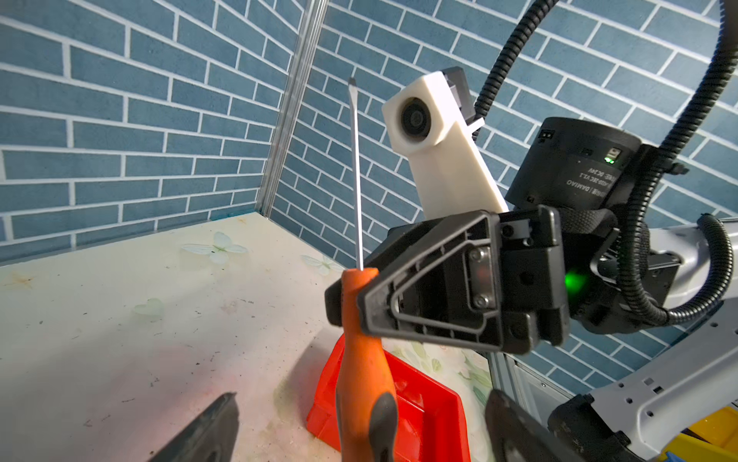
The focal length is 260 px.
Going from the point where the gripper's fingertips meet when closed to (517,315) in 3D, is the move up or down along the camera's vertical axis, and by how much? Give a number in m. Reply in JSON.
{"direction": "up", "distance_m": 0.020}

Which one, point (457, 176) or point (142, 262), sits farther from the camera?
point (142, 262)

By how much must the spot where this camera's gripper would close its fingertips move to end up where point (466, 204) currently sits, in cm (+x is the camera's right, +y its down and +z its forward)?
(6.1, -7.3, 5.3)

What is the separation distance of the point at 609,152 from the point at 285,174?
694mm

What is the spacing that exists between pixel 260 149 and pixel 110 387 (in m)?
0.541

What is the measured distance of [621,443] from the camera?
304 millimetres

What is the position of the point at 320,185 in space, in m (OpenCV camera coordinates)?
(-0.111, -0.155, 0.700)

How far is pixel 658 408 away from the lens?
0.297 m

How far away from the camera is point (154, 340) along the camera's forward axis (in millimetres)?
323

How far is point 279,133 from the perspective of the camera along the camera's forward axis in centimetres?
68.1

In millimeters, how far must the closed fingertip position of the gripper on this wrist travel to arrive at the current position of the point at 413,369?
328

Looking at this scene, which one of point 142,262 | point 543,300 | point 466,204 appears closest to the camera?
point 543,300

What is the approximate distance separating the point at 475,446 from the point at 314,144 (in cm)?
67.5

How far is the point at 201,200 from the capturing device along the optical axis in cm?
58.0

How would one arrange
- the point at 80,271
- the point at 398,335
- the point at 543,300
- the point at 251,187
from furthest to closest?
the point at 251,187, the point at 80,271, the point at 543,300, the point at 398,335

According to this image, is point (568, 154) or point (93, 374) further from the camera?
point (93, 374)

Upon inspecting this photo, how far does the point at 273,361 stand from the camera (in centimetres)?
37.1

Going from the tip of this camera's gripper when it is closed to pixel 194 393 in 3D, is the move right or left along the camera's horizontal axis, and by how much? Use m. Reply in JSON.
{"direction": "left", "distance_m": 0.190}

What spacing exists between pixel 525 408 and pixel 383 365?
58.5 cm

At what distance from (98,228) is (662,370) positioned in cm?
82.5

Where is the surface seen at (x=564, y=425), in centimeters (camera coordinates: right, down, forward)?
(27.5, 22.4, 34.6)

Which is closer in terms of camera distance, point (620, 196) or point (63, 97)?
point (620, 196)

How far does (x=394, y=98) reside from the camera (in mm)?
135

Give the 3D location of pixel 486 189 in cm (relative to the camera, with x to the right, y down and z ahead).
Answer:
(6.8, -2.9, 14.0)

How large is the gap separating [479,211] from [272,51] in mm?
624

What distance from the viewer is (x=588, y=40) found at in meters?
0.453

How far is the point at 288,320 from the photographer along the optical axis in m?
0.444
